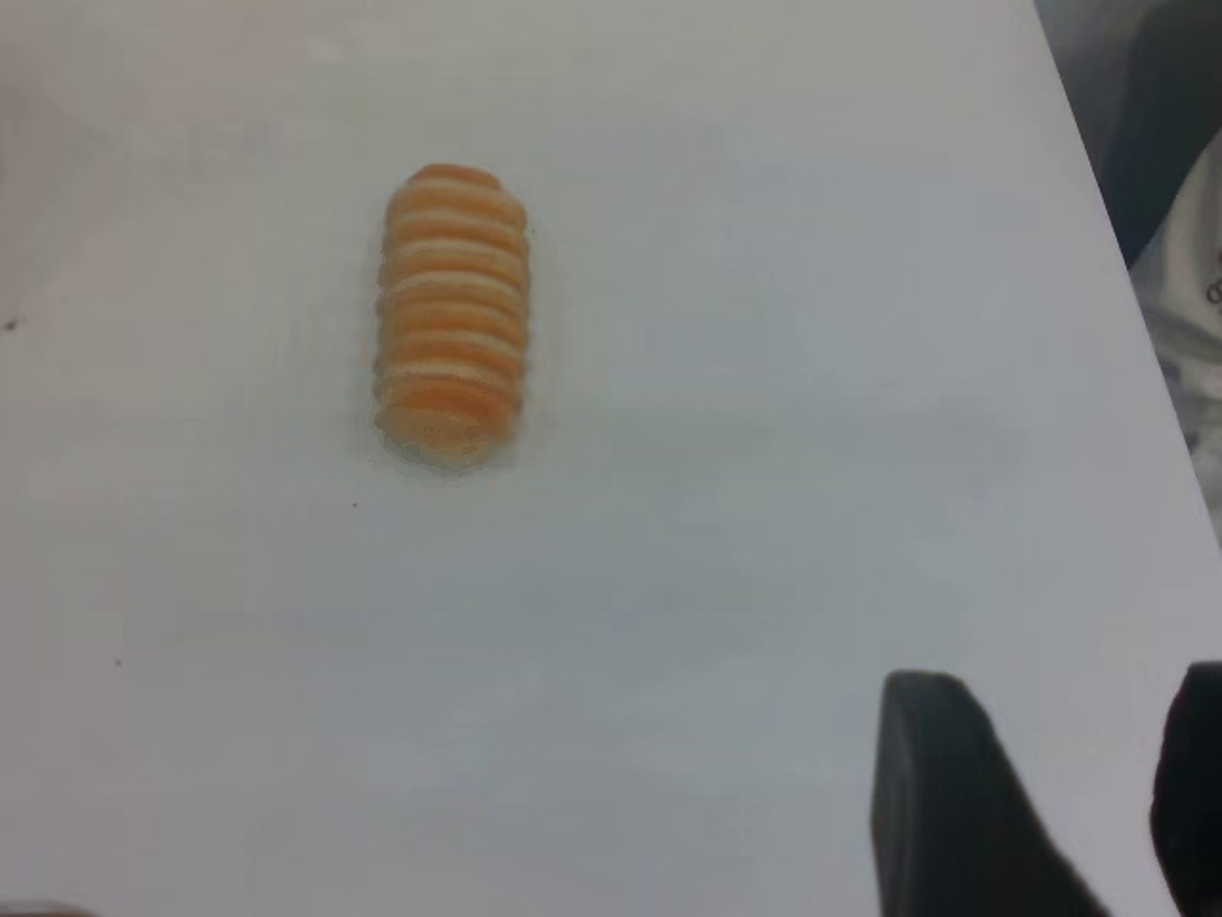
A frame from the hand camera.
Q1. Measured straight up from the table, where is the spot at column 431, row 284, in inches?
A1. 1.7

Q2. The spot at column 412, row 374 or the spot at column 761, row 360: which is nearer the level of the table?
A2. spot at column 761, row 360

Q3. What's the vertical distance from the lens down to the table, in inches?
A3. 16.7

